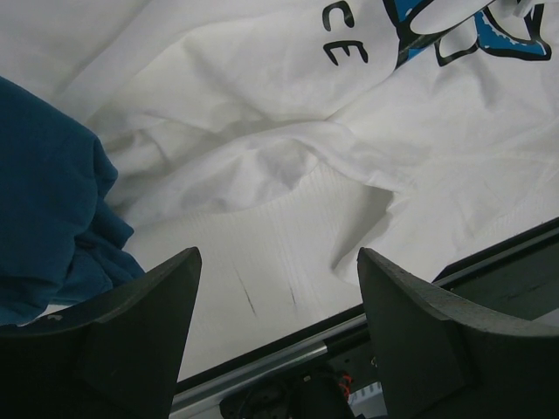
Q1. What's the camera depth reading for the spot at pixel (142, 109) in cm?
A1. About 21.3 centimeters

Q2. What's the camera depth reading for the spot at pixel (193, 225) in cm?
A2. About 27.3 centimeters

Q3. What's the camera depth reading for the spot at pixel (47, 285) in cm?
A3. About 18.1 centimeters

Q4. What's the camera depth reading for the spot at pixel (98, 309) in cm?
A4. About 8.1 centimeters

